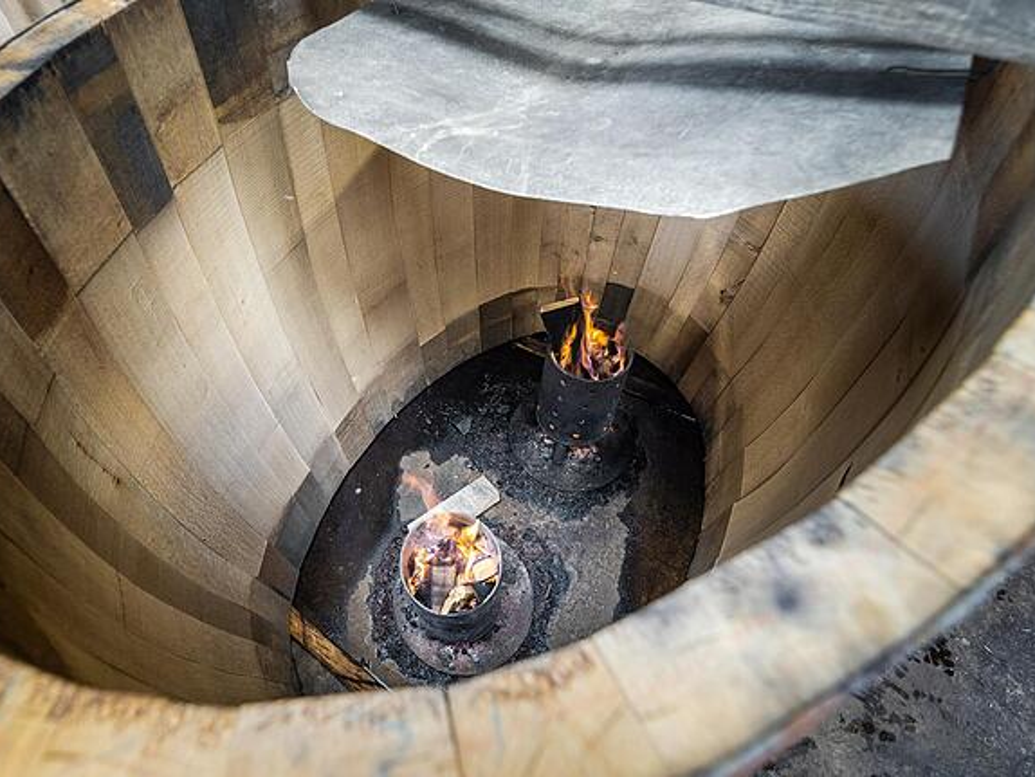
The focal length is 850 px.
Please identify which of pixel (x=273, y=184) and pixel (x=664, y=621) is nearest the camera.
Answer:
Pixel (x=664, y=621) sits closer.
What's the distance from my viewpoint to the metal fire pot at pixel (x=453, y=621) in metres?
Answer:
It's about 1.91 m away.
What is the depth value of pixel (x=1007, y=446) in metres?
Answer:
Its depth is about 0.86 m.
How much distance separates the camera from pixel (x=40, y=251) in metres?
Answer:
The camera is 1.35 m from pixel (x=40, y=251).
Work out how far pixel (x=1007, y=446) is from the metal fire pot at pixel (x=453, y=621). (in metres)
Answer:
Just about 1.26 m.
